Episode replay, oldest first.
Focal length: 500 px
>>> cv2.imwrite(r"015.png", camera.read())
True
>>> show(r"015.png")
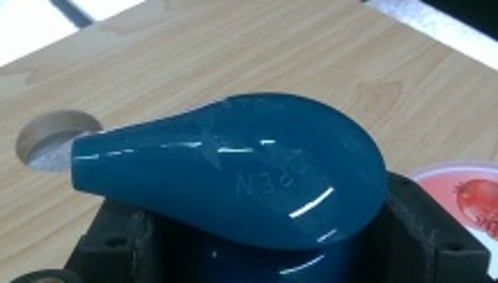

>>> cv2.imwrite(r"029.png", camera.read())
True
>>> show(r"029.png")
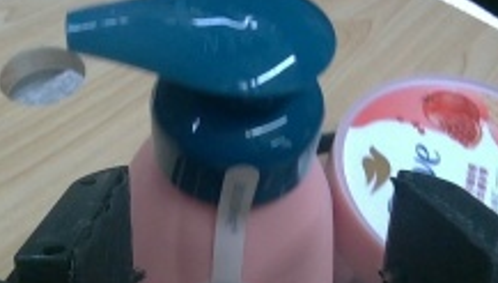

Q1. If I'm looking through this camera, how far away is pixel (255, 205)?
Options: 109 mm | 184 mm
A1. 109 mm

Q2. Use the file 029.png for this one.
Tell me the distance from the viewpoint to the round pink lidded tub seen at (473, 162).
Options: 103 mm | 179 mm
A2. 179 mm

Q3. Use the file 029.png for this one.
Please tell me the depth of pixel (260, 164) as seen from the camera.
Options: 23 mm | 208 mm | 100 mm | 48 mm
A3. 100 mm

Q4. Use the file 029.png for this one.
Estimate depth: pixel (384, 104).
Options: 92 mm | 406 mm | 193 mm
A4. 193 mm

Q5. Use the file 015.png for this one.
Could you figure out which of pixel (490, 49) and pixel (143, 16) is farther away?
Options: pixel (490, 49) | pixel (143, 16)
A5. pixel (490, 49)

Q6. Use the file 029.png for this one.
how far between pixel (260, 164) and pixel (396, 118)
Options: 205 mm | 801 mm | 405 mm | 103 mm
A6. 103 mm

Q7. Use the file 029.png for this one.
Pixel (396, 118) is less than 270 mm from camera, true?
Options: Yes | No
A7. Yes

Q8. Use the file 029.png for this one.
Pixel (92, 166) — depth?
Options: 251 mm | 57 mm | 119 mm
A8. 251 mm

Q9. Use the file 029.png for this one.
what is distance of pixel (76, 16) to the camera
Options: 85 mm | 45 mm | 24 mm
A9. 85 mm

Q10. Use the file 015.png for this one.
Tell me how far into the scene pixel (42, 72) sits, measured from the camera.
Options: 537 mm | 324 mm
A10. 324 mm

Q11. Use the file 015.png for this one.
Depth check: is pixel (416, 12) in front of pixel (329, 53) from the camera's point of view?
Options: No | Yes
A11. No

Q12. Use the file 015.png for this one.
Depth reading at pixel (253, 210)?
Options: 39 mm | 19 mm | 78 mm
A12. 78 mm

